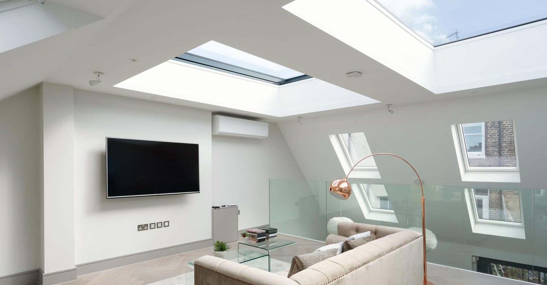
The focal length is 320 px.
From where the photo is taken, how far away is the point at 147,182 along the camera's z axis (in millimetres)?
4912

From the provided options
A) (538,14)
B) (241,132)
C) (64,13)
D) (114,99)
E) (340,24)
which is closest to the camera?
(64,13)

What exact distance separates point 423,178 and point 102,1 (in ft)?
19.5

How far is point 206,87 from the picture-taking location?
5287 millimetres

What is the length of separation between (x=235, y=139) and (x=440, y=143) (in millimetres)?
3849

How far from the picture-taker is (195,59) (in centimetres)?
505

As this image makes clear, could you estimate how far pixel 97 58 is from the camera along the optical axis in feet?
10.4

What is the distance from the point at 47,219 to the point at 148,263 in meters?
1.54

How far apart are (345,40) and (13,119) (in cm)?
411

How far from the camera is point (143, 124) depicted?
5.07 metres

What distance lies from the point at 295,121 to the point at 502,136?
3.79 metres

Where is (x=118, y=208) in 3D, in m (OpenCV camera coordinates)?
(-2.30, 0.97, 4.73)

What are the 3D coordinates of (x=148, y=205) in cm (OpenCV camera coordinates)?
(-198, 99, 506)

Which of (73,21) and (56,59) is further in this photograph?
(56,59)

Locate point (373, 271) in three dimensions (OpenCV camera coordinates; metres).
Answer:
(0.76, 0.97, 2.42)

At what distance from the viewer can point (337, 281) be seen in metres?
2.09

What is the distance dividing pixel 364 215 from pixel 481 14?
129 inches

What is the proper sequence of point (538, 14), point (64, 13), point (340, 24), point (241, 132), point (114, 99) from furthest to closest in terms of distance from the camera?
point (241, 132) → point (114, 99) → point (538, 14) → point (340, 24) → point (64, 13)

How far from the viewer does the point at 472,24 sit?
3.92 metres

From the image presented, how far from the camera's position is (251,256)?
3.74 metres

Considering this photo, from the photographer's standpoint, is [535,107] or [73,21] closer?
[73,21]

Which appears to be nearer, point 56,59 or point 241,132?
point 56,59

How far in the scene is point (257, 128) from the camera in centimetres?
665
